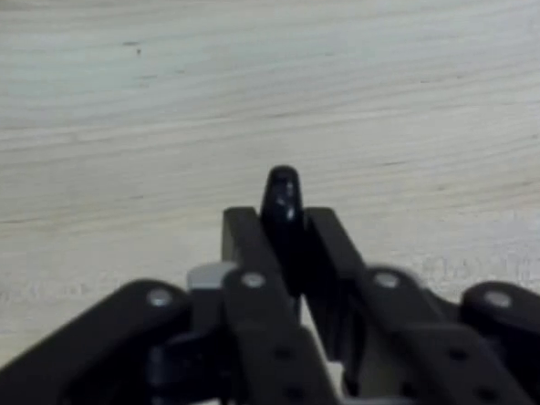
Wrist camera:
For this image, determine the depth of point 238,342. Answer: 10.2 centimeters
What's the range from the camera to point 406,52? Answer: 24.6 centimeters
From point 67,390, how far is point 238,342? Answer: 2.6 centimeters
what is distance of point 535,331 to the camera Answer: 12.0 centimeters
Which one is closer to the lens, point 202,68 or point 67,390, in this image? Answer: point 67,390
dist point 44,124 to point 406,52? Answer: 13.2 centimeters
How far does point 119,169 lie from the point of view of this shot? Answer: 24.3 centimeters
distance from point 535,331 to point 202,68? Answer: 15.0 centimeters
